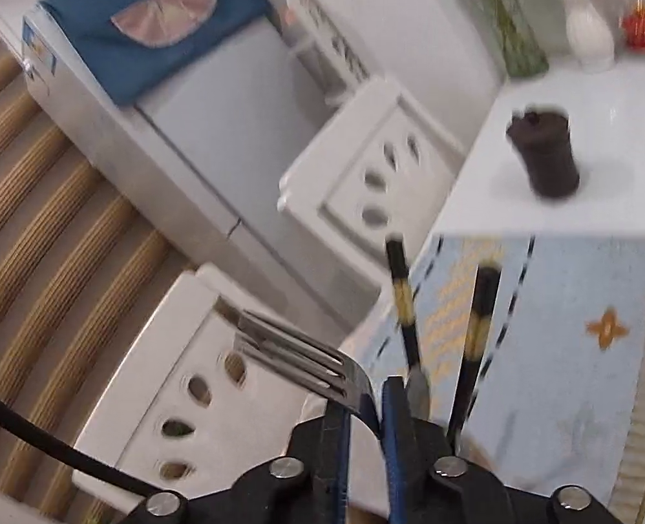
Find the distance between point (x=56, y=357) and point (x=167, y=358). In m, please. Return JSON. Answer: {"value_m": 1.018}
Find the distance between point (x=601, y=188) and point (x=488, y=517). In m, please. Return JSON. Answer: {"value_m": 0.478}
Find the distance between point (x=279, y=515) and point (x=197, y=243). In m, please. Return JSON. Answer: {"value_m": 1.178}
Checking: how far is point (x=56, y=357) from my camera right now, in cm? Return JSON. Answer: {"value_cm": 116.1}
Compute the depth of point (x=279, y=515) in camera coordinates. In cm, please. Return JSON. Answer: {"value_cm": 6.6}
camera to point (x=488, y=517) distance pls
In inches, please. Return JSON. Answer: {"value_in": 2.2}
